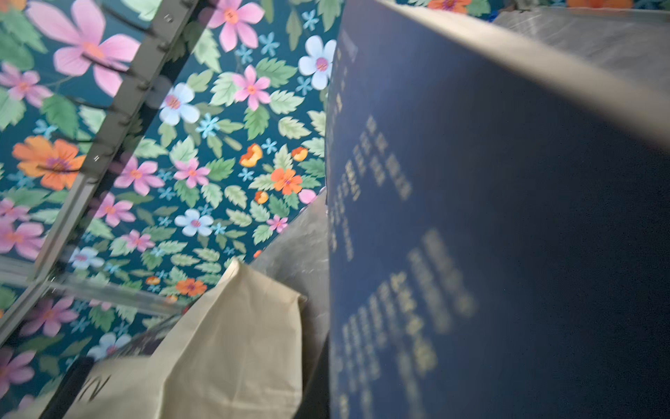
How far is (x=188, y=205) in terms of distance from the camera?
575 mm

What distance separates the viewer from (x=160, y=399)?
0.685 feet

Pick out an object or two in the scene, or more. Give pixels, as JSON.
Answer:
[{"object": "dark blue book", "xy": [507, 254]}]

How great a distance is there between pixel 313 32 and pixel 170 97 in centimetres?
28.1

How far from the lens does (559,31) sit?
31.6 cm

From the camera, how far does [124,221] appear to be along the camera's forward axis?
0.57 meters

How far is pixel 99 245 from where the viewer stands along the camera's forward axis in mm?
600

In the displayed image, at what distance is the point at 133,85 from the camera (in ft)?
1.21

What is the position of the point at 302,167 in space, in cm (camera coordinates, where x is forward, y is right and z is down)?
(56.0, -10.2, -8.2)

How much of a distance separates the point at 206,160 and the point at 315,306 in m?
0.37

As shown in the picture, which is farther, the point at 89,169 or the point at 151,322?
the point at 151,322

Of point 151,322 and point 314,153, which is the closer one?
point 314,153

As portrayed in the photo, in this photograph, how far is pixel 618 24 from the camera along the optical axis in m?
0.27

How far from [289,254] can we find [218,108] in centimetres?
32.4

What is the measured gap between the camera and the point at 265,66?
42.1 centimetres

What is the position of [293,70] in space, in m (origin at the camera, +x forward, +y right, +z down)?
(0.433, -0.096, -0.230)

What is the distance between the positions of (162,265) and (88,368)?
52.3 centimetres

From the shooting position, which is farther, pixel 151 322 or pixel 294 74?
pixel 151 322
